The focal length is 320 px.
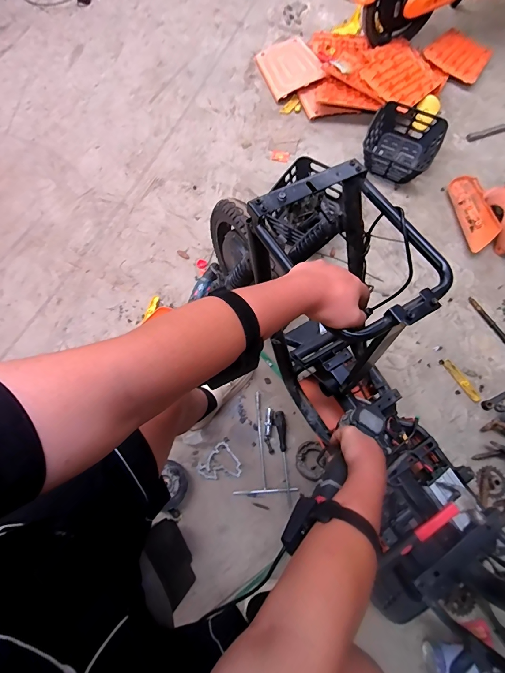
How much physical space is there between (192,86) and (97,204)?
33.96 inches

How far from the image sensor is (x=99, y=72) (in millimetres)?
1634

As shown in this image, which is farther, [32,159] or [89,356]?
[32,159]

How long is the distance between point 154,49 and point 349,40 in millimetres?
1062

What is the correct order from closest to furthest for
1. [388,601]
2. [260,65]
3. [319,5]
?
[388,601] → [260,65] → [319,5]

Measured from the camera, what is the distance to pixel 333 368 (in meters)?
0.734

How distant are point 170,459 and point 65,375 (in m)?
0.826

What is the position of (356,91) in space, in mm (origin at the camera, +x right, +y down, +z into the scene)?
(489, -1148, 1517)

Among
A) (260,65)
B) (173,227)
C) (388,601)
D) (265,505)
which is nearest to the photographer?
(388,601)

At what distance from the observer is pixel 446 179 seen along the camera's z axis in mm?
1467

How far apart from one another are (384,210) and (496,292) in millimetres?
984

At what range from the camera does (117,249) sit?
1.253m

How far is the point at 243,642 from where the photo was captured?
0.915 ft

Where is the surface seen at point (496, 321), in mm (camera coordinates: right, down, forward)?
(892, -56, 1185)

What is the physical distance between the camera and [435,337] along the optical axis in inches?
45.05

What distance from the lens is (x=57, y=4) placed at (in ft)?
6.107

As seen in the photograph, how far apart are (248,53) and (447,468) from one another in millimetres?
2122

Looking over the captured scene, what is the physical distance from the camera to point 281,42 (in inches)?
69.19

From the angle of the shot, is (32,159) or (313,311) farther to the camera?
(32,159)

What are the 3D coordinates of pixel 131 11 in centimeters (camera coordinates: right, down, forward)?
(-69.1, -185.4, 184.8)

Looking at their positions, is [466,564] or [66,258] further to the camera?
[66,258]

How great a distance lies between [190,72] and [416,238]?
1793 millimetres

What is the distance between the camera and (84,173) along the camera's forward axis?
1378 millimetres
